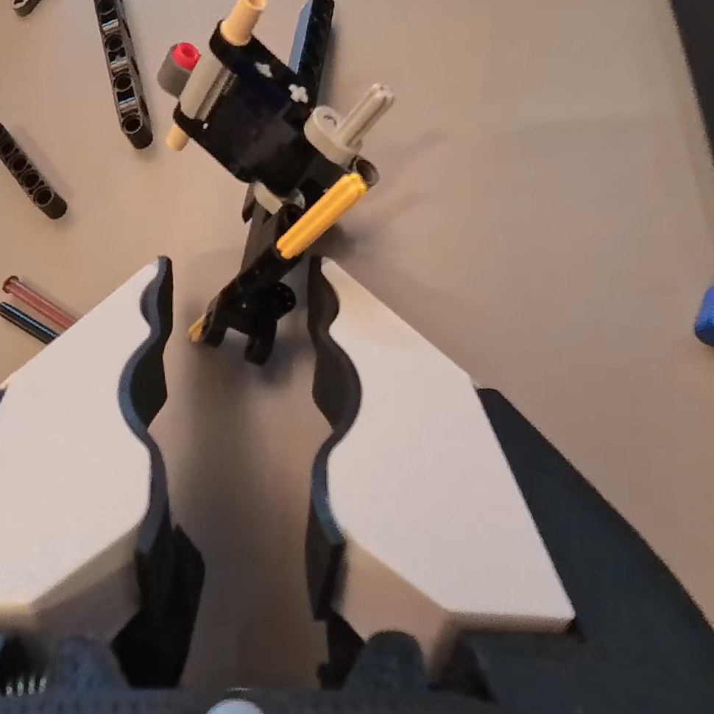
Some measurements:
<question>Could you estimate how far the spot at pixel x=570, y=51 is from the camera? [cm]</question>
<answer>about 16.9 cm</answer>
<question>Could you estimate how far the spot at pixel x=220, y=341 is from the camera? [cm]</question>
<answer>about 14.1 cm</answer>
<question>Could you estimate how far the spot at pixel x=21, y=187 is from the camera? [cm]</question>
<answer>about 16.7 cm</answer>
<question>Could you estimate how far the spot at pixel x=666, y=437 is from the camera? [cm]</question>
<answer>about 14.5 cm</answer>
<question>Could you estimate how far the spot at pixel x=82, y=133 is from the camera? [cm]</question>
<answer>about 17.1 cm</answer>
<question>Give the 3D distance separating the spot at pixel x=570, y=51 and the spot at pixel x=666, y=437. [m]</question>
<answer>about 0.103 m</answer>
